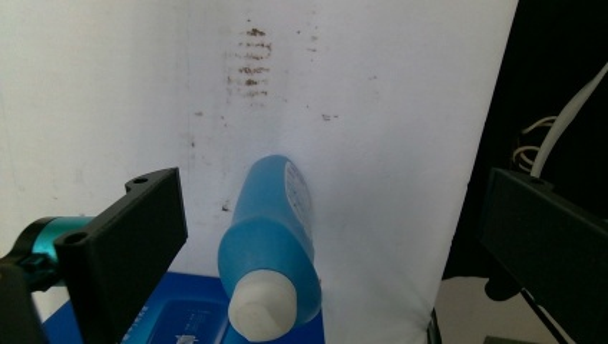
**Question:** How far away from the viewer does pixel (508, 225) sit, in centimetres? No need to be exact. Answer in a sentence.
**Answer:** Looking through the camera, pixel (508, 225) is about 9 centimetres away.

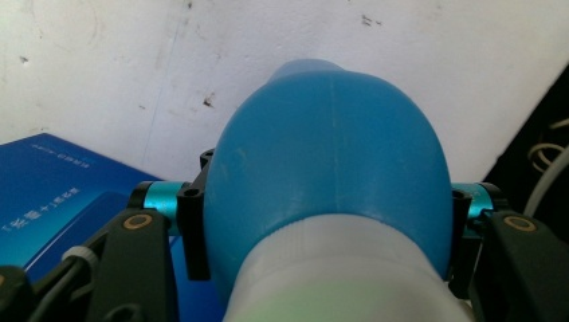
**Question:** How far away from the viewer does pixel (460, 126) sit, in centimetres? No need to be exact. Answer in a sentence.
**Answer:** Looking through the camera, pixel (460, 126) is about 25 centimetres away.

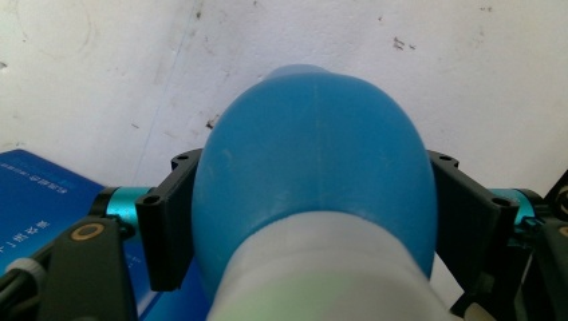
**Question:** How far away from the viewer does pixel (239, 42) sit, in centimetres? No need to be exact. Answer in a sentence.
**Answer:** Looking through the camera, pixel (239, 42) is about 20 centimetres away.

